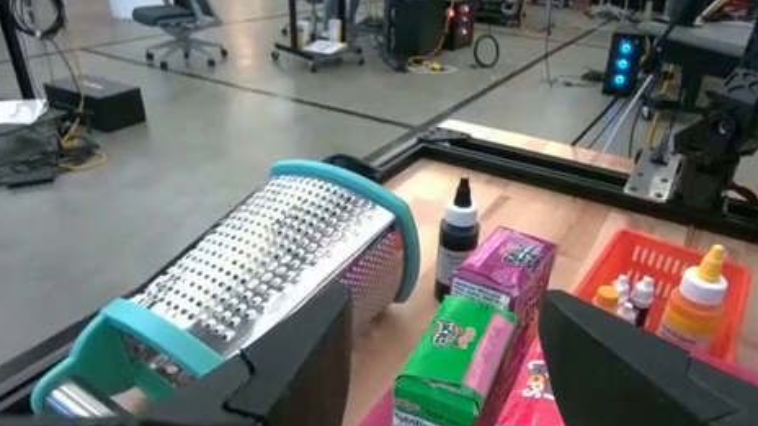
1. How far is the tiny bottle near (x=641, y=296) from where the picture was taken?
Somewhere near 43.8 cm.
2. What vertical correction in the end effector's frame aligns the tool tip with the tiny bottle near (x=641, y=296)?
The TCP, moving up or down in the gripper's frame to center on the tiny bottle near (x=641, y=296), needs to go 15.6 cm down.
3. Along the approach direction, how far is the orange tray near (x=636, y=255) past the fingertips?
The orange tray near (x=636, y=255): 35.6 cm.
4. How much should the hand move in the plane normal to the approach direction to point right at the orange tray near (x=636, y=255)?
Go 20.9 cm to the right and 14.6 cm down.
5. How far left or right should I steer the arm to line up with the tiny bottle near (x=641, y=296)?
Close to 18.9 cm to the right.
